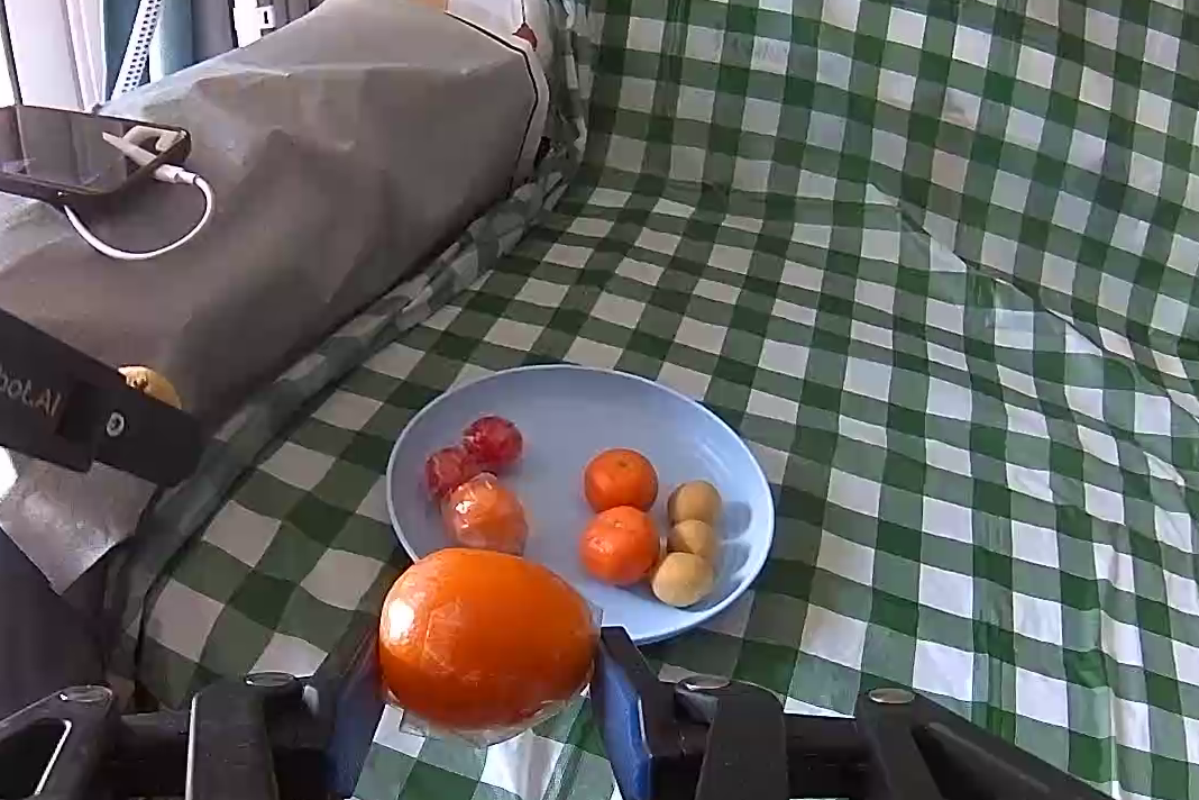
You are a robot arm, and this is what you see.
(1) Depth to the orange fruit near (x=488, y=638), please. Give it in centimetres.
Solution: 12.4 cm
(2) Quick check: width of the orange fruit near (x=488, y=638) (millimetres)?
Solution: 34 mm
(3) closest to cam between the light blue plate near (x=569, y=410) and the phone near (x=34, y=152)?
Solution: the phone
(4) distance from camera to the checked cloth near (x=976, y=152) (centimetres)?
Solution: 60.6 cm
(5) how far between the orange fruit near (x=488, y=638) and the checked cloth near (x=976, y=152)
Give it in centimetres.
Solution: 69.6 cm
